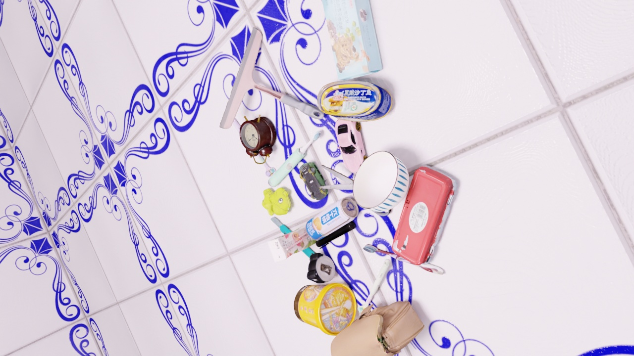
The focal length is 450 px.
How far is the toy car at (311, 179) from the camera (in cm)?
104.2
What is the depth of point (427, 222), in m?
0.859
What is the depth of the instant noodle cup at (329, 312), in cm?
108.6
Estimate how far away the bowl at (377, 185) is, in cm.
87.2
